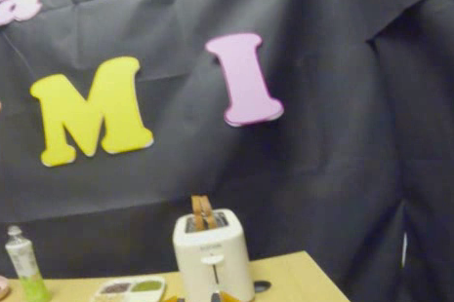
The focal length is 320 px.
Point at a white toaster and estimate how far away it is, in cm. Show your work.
Location: (212, 253)
Endpoints: (177, 267), (246, 252)
Span in pixels = √((246 − 177)² + (267 − 252)²) = 71 px
Real span ≈ 11.9 cm
Depth = focal length × real span / span in pixels = 320 × 11.9 / 71 = 53.6 cm
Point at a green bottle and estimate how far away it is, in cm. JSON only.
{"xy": [20, 251], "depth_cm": 56.5}
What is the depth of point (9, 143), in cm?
76.3
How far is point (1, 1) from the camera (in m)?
0.74
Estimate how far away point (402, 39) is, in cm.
58.6
